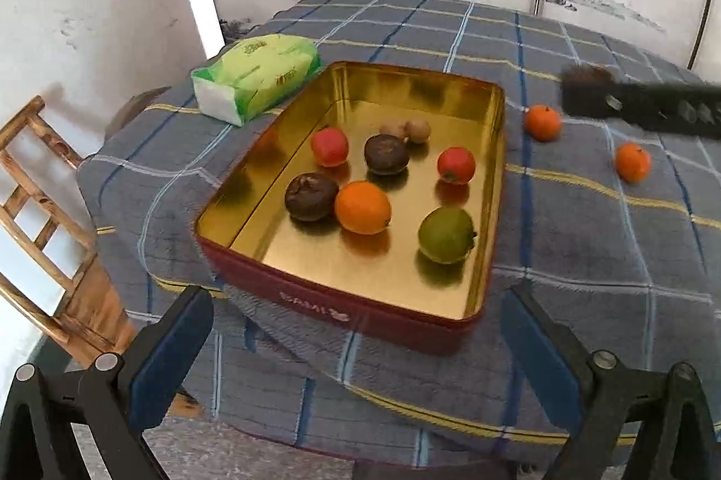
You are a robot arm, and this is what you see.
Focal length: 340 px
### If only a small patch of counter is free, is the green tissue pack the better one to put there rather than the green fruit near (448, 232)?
no

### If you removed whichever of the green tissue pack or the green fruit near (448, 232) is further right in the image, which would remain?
the green tissue pack

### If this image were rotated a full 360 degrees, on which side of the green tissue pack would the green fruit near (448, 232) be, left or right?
right

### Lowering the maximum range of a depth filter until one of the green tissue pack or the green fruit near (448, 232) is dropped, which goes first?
the green tissue pack

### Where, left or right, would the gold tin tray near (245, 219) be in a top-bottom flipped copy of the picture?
left

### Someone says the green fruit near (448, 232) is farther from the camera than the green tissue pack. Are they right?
no

